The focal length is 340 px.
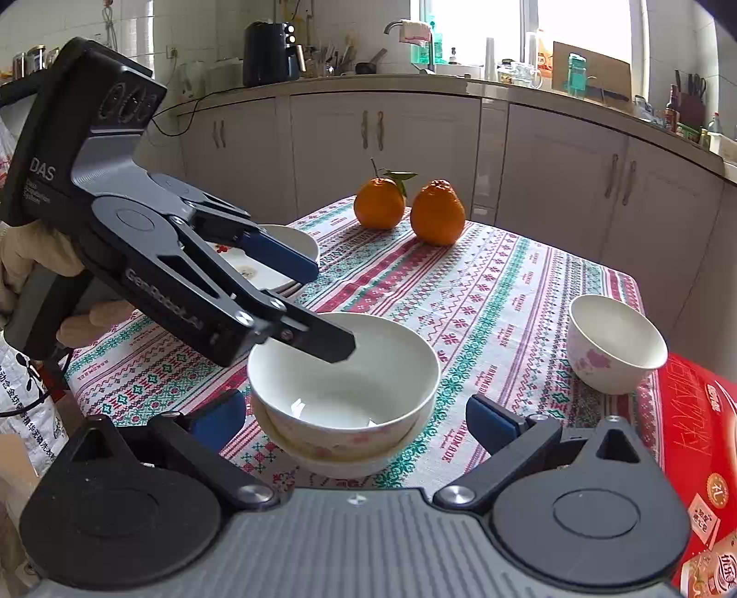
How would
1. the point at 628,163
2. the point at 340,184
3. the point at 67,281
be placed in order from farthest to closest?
the point at 340,184 → the point at 628,163 → the point at 67,281

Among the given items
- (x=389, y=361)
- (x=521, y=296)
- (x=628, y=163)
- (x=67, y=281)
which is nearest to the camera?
(x=67, y=281)

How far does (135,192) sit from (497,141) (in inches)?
40.96

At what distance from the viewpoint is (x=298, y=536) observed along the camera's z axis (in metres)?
0.046

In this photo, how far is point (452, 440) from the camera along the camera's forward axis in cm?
22.8

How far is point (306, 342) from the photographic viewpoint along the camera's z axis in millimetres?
142

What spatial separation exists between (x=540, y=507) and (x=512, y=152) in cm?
107.8

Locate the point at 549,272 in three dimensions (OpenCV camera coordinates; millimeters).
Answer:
(272, -63, 431)

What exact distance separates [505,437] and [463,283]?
1.067ft

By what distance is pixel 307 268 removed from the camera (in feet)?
0.725

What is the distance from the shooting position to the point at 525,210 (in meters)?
0.957

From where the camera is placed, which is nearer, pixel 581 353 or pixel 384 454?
pixel 384 454

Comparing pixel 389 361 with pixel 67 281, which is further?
pixel 389 361

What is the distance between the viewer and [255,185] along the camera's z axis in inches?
58.60

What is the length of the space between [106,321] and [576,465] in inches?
7.81

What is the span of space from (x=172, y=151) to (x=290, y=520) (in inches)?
80.49

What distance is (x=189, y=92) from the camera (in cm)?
138.7

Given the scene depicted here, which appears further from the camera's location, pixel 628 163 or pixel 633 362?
pixel 628 163

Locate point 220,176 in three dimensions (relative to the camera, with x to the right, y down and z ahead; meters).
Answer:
(-0.708, -0.723, 1.574)

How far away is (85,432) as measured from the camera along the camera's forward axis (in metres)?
0.067

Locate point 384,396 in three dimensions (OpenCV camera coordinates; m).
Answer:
(0.016, 0.048, 0.201)

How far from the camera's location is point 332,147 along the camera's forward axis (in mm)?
1184

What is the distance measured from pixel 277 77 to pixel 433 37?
723 mm
